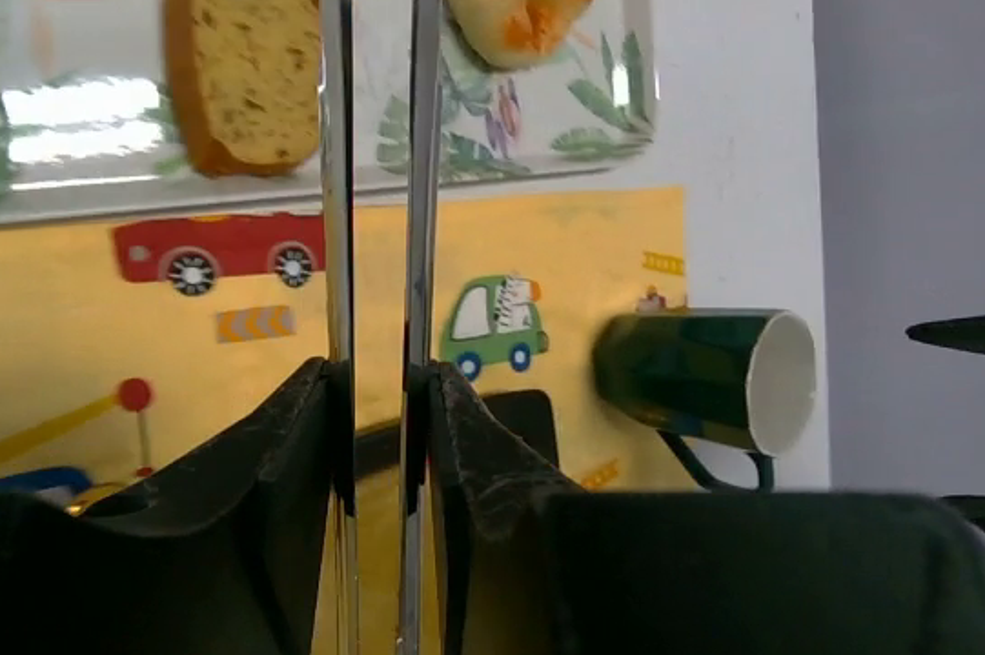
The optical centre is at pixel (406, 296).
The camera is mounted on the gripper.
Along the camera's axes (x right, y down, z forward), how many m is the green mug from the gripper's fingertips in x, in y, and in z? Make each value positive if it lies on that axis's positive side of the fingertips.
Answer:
(0.178, 0.028, 0.237)
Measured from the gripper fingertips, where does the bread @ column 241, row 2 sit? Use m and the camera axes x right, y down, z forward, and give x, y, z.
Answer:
(-0.060, -0.132, 0.131)
